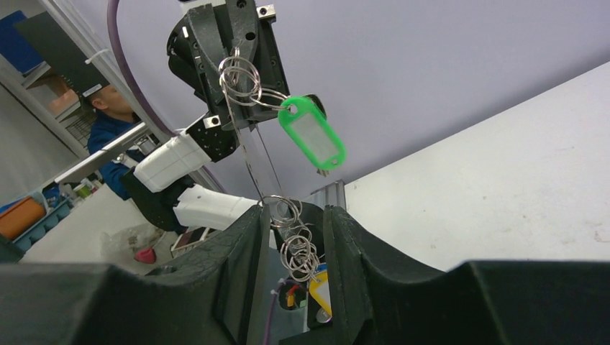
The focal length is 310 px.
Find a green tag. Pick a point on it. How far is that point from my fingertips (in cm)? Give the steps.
Where the fingertips would meet: at (296, 210), depth ≈ 14.9 cm
Green tag: at (313, 133), depth ≈ 17.1 cm
Forward = object depth - fingertip depth = 17.1 - 14.9 = 2.2 cm
Right of the fingertips ≈ 0.9 cm
Down from the fingertips ≈ -3.9 cm
Distance = √(forward² + right² + down²) = √(2.2² + 0.9² + (-3.9)²) = 4.6 cm
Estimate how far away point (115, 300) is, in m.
0.034
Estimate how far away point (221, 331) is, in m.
0.066
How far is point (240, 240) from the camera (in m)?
0.096
